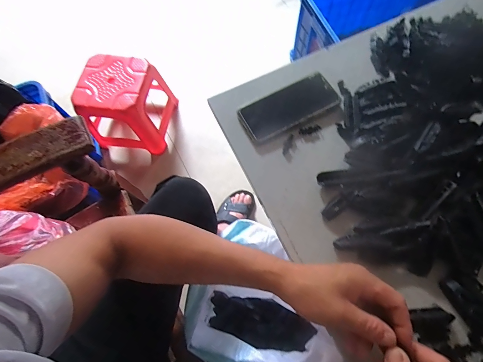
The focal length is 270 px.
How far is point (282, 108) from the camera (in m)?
0.454
